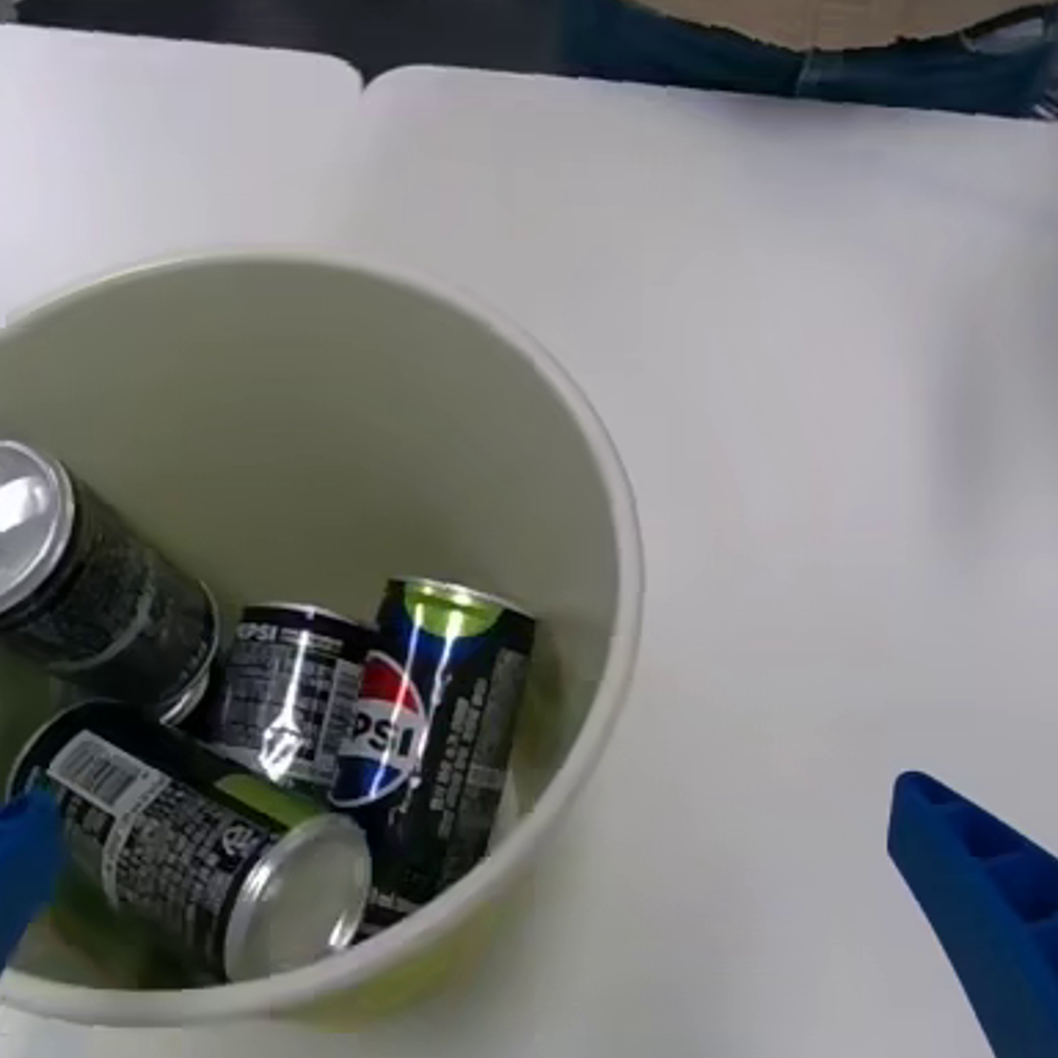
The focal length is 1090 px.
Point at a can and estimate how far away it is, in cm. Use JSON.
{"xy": [23, 549], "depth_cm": 28.3}
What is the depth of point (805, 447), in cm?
55.5
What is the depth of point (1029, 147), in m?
0.670
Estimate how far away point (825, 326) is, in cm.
59.8
